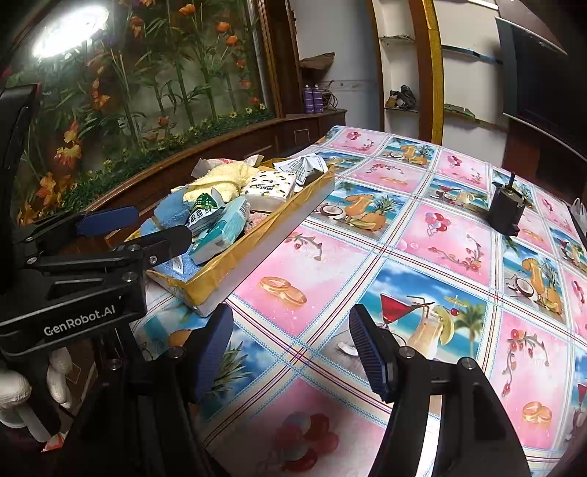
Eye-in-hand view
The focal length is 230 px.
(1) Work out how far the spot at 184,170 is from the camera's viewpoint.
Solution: 95.4 centimetres.
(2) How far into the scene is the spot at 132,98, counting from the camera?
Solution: Roughly 66.6 centimetres.
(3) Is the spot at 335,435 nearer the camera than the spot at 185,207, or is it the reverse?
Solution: It looks like the spot at 335,435 is nearer.
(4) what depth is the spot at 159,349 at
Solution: 16.7 centimetres or so.
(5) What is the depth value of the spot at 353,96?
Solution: Close to 142.2 centimetres.
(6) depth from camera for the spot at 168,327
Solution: About 18.5 centimetres.
